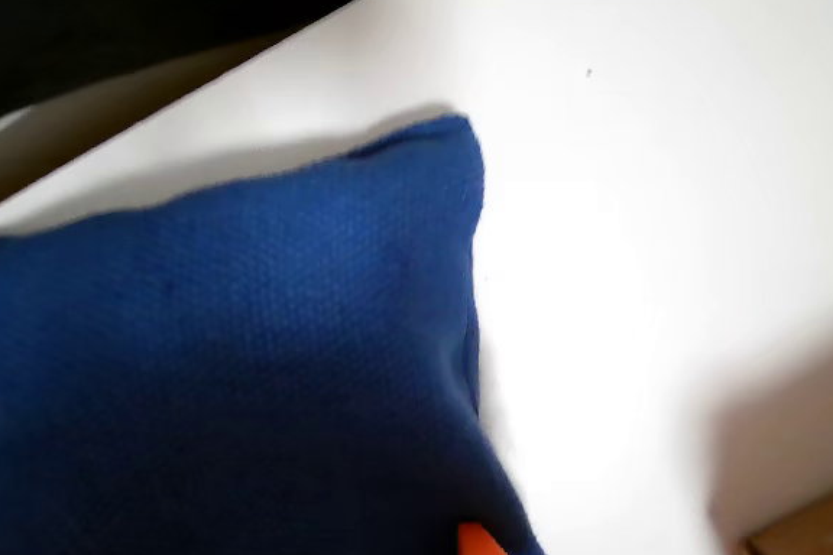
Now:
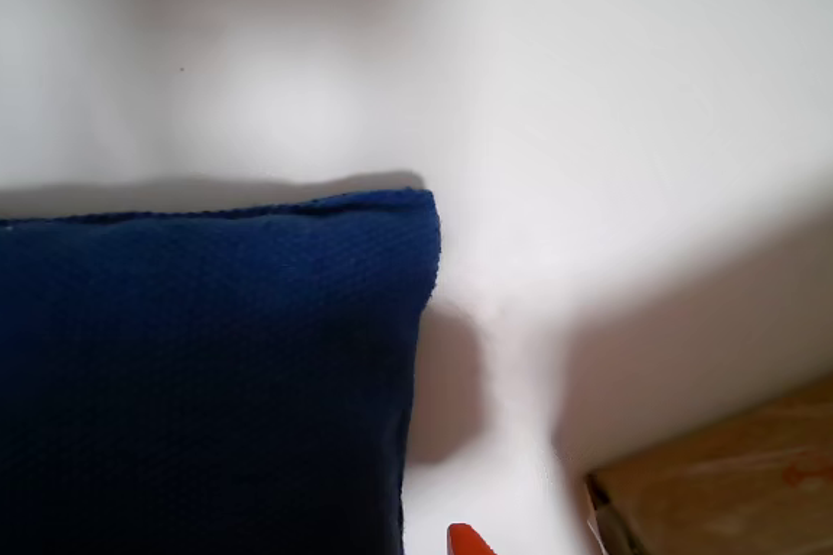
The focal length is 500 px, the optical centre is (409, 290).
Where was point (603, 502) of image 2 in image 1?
out of view
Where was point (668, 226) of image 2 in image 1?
[804, 310]
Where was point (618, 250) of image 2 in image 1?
[759, 337]
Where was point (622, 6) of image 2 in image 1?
[748, 127]
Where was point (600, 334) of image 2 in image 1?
[748, 413]
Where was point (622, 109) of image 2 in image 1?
[755, 213]
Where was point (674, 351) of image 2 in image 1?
[817, 422]
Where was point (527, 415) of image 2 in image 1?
[682, 493]
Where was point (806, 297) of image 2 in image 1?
out of view
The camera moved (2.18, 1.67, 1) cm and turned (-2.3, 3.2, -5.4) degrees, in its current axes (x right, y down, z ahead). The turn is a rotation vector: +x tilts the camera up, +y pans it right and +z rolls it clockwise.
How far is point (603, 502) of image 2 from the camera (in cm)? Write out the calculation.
In image 1: out of view, so can't triangulate
Estimated depth ≈ 8.3 cm
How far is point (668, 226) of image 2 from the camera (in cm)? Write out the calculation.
In image 1: (804, 310)
Lens distortion: small
Without the rotation = (804, 310) rotated by (2.3, -3.2, 5.4) degrees = (757, 324)
Parallax in y = 324 - 226 = 98 px
Pixels from centre = 324 - 290 = 34 px
Depth = (focal length * move down - pixels from centre * move ahead) / parallax = (500 * 1.67 - 34 * 1) / 98 = (835 - 34) / 98 = 801 / 98 = 8.2 cm
